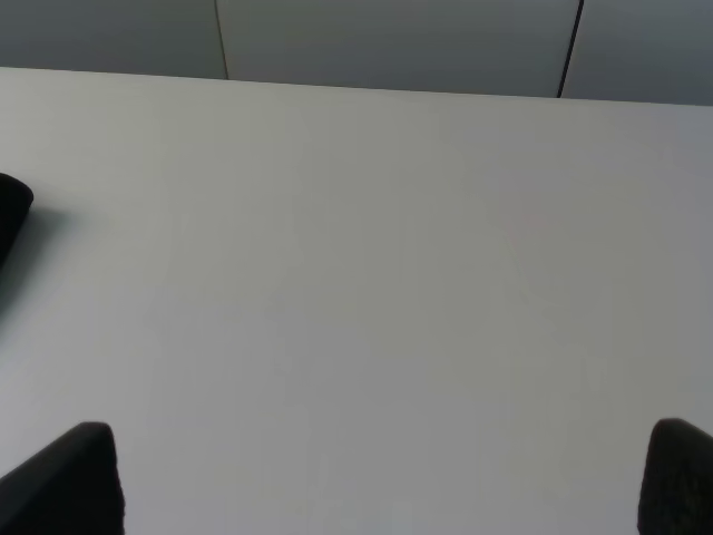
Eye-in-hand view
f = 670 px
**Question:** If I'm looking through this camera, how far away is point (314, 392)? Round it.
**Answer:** 17 in

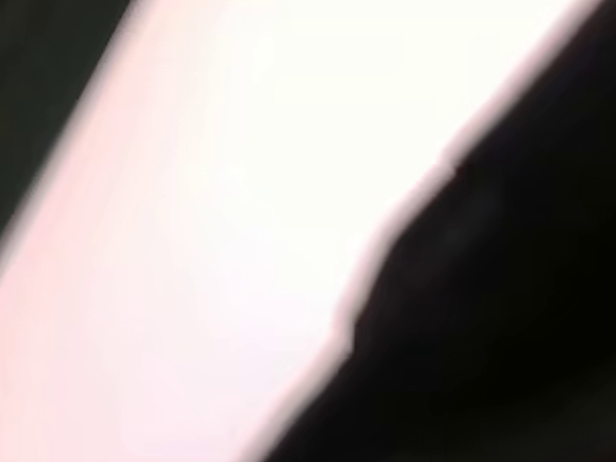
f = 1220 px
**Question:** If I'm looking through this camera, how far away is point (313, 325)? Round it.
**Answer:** 14 in

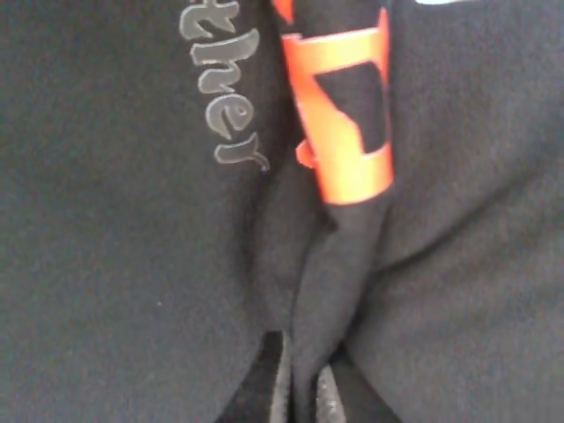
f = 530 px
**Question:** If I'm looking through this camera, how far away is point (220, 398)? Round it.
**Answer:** 5 in

